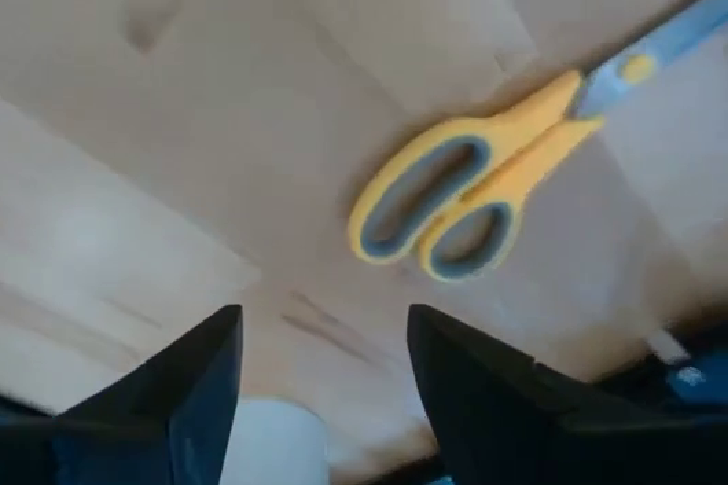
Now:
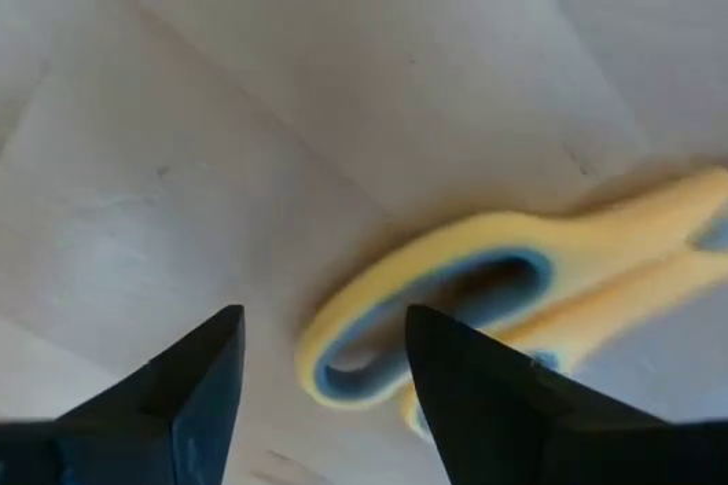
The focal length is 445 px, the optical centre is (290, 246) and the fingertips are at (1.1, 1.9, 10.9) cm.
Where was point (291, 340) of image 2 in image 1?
[342, 217]
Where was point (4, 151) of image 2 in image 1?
[152, 48]
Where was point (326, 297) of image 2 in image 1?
[364, 184]
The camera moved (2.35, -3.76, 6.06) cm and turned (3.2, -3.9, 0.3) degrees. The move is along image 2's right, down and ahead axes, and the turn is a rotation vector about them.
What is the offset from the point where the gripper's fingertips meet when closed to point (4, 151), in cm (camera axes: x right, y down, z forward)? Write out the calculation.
In image 1: (152, 48)
Lens distortion: small
Without the rotation = (152, 48) rotated by (-3.2, 3.9, -0.3) degrees = (186, 81)
Parallax in x = 186 - 4 = 182 px
Pixels from centre = 186 - 290 = -104 px
Depth = (focal length × move right - pixels from centre × move ahead) / parallax = (445 × 2.35 - (-104) × 6.06) / 182 = (1045.75 - (-630.24)) / 182 = 1675.99 / 182 = 9.2 cm
Right of the camera = (x - centre x) × depth / focal length = (4 - 290) × 9.2 / 445 = -5.9 cm
Down from the camera = (y - centre y) × depth / focal length = (151 - 246) × 9.2 / 445 = -2.0 cm
From the fingertips = (right, down, depth) - fingertips = (-5.9, -2.0, 9.2) - (1.1, 1.9, 10.9) = (-7.0, -3.9, -1.7) cm
Is that point where the fingertips would close? no
